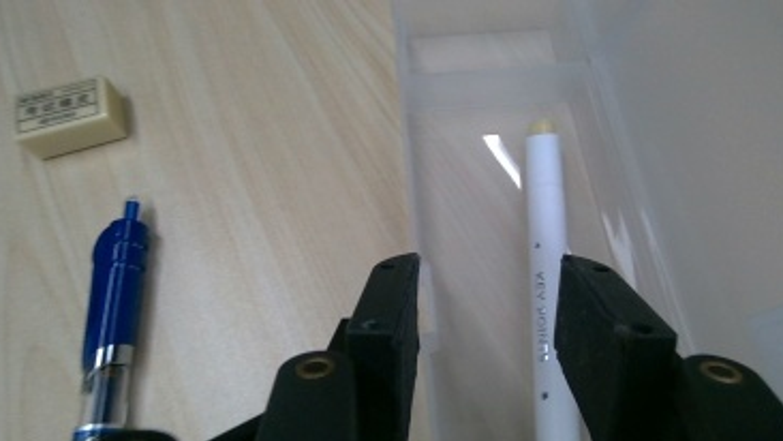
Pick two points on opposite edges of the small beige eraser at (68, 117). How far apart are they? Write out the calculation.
Real size ≈ 2.3 cm
Edges: (61, 87), (76, 150)
Size in the image = √((76 - 61)² + (150 - 87)²) = 65 px
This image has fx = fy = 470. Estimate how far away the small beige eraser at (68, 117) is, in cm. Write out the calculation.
Distance from the camera = focal length · real size / size in the image = 470 · 2.3 / 65 = 16.6 cm
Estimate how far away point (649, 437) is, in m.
0.074
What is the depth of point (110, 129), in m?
0.172
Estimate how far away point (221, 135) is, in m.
0.180
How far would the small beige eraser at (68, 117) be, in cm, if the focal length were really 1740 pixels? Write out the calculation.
Distance from the camera = focal length · real size / size in the image = 1740 · 2.3 / 65 = 61.6 cm
